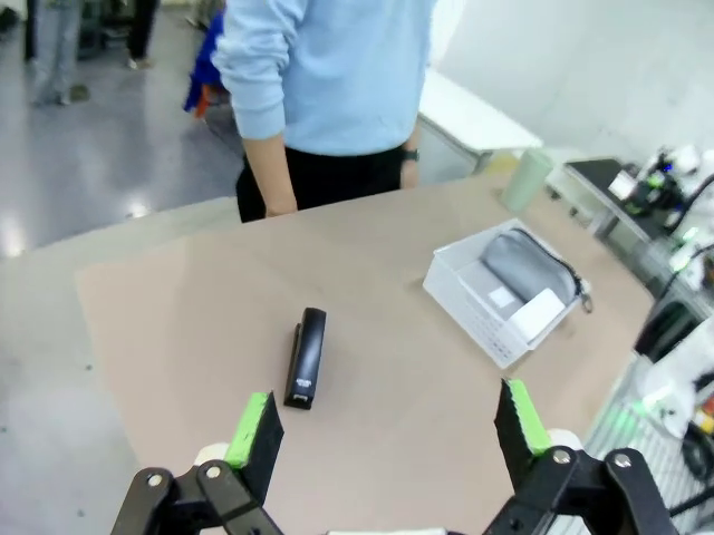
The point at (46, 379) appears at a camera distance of 103.0 cm.
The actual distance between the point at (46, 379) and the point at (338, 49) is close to 131.1 cm.
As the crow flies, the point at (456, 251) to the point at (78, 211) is 176.9 cm.
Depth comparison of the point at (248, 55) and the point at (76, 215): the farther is the point at (76, 215).
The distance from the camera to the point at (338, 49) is 62.8 cm.
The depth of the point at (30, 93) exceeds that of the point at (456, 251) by 148.9 cm.
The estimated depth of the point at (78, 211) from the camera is 158.9 cm.
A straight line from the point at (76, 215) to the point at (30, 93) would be 177.5 cm long.
